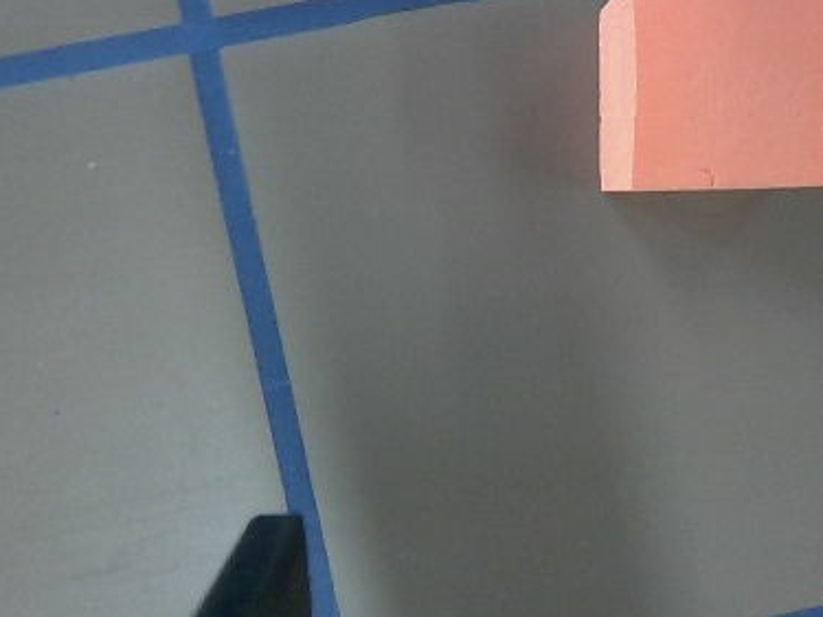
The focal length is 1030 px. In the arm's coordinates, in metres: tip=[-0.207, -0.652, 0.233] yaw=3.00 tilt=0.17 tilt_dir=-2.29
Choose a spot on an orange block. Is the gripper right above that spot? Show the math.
Orange block: at (720, 60)
Where the gripper would land: (534, 361)
Offset right in the image ≈ 0.052 m
Offset up in the image ≈ 0.095 m
Image right, in the arm's axes = (cos(yaw), sin(yaw)) = (cos(3.00), sin(3.00)) = (-0.990, 0.141)
Image up, in the arm's axes = (-sin(yaw), cos(yaw)) = (-0.141, -0.990)
Move = offset right × image right + offset up × image up = 0.052 × (-0.990, 0.141) + 0.095 × (-0.141, -0.990) = (-0.065, -0.087) m
New position = tip + move = (-0.207, -0.652) + (-0.065, -0.087) = (-0.272, -0.739) m
Distance to move = √((-0.065)² + (-0.087)²) = 0.109 m
Lined up (within 0.02 m)? 0.109 ≥ 0.02, so no
